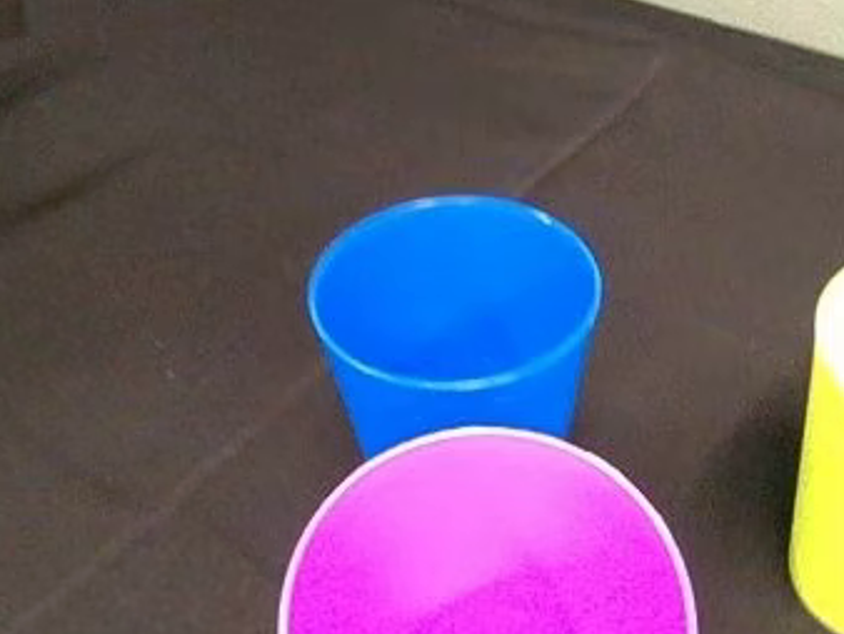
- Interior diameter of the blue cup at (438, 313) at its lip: 6.2 cm
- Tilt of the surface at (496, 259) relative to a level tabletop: 82°
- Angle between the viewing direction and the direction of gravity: 48°
